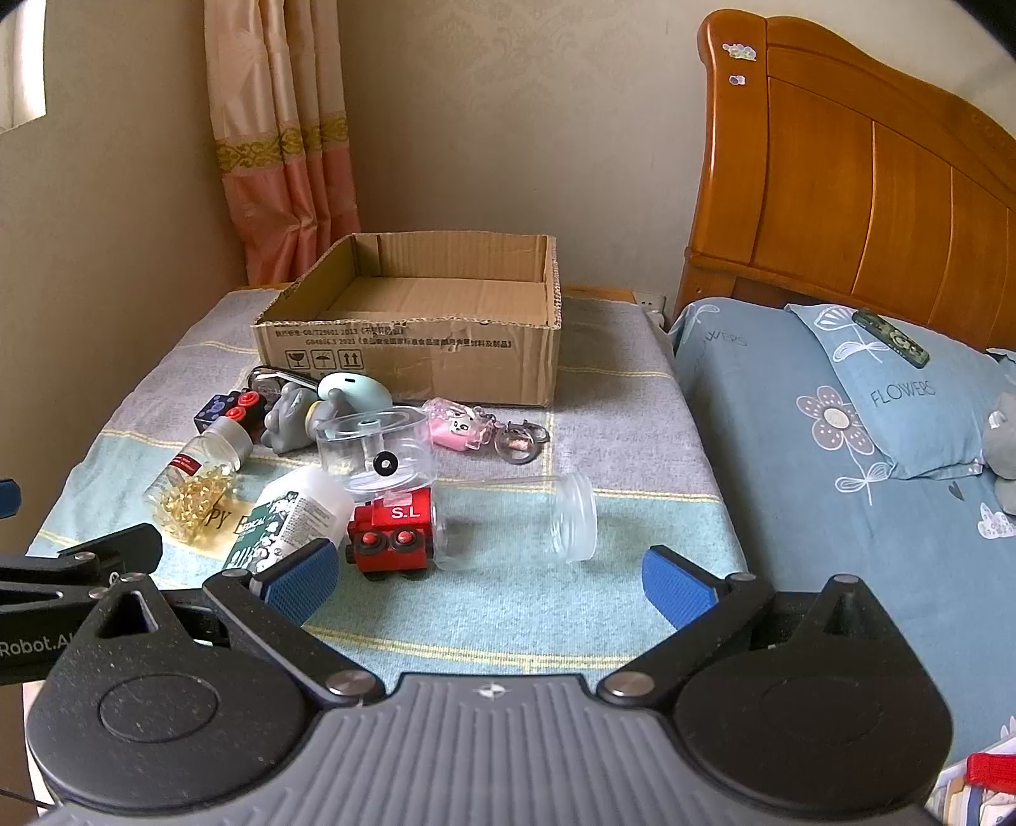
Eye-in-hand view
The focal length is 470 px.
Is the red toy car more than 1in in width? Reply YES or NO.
YES
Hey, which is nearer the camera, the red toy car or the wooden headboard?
The red toy car
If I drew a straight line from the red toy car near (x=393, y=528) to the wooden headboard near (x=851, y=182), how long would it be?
Approx. 38.7in
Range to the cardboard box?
Approx. 20.2in
